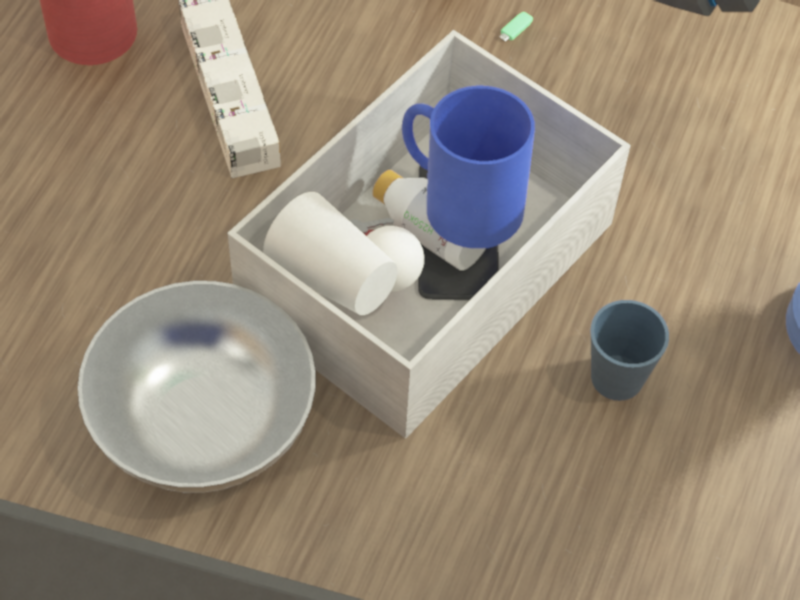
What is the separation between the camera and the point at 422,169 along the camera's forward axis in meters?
1.56

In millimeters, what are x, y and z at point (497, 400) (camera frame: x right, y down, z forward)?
(85, 88, 1442)

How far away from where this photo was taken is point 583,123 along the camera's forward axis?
1.46 metres

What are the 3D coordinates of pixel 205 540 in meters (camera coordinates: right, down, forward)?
(-0.161, 0.199, 1.364)

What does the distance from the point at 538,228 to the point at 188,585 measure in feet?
2.55

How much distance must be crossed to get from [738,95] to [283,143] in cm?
45.3

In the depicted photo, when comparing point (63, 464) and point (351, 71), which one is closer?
point (63, 464)

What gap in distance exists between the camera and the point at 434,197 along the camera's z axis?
142.3cm

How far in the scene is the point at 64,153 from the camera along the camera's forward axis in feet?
5.16

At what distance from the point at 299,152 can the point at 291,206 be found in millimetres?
215

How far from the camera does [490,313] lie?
140.4 centimetres

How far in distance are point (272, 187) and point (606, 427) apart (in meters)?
0.39

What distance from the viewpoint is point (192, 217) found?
1.54m

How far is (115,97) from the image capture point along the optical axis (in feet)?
5.28

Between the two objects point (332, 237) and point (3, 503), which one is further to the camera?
point (332, 237)

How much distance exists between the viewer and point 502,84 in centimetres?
150.6

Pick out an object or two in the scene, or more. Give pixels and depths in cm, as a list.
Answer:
- box (230,86): 157.1 cm
- plug (515,26): 166.4 cm

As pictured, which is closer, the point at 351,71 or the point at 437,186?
the point at 437,186
